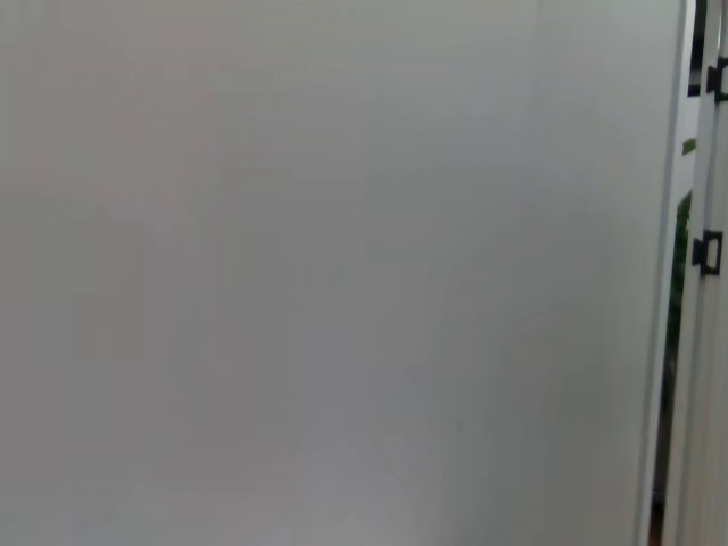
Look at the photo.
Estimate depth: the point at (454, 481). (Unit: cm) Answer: 69.1
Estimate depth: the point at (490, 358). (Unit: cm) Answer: 72.2
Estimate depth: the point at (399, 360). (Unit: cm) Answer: 60.0
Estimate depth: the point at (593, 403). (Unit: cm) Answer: 94.5
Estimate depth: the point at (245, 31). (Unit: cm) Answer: 42.1
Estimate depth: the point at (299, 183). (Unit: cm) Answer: 48.5
